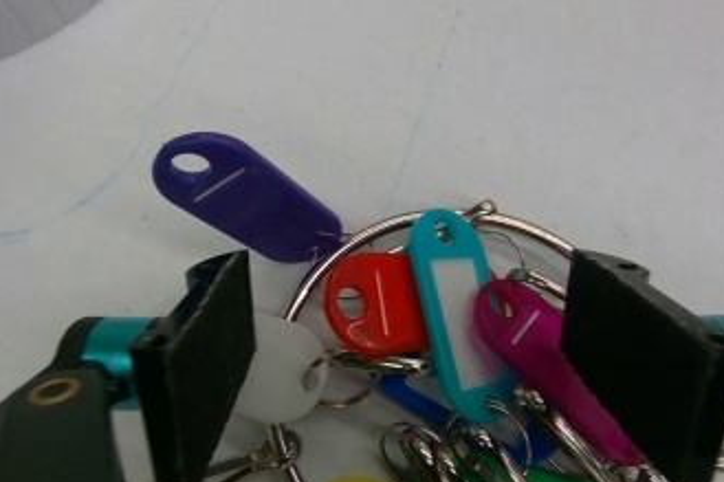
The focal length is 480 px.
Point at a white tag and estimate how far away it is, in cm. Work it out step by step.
Position in the image: (278, 366)
Edges: (274, 423), (295, 324)
Size in pixels = √((295 − 274)² + (423 − 324)²) = 101 px
True size ≈ 2.2 cm
Distance = focal length × true size / size in pixels = 480 × 2.2 / 101 = 10.5 cm
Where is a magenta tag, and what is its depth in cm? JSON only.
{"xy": [540, 355], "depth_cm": 9.7}
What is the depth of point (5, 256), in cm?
12.0
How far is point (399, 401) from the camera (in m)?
0.107
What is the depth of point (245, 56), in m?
0.144
